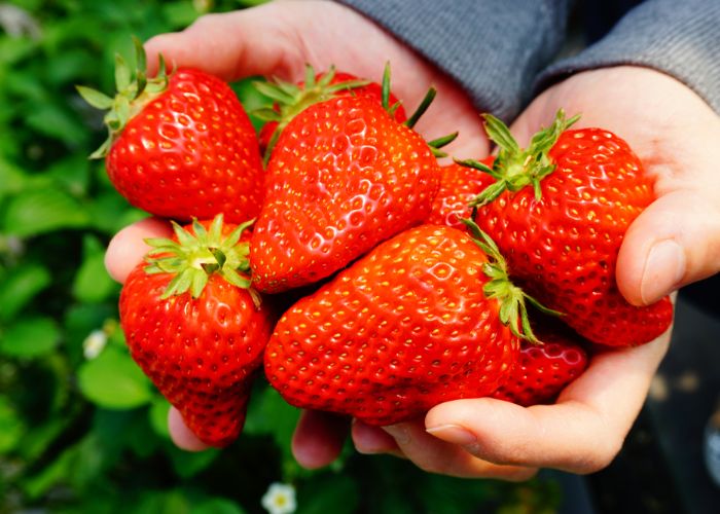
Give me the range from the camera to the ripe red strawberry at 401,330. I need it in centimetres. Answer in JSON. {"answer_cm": 21.8}
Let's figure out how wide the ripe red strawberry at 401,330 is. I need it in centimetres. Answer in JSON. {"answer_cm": 3.5}
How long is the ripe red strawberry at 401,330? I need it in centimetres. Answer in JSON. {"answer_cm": 5.6}
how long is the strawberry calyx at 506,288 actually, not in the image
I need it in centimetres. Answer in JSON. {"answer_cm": 3.0}
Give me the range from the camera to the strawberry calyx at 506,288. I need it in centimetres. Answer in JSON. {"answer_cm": 22.0}
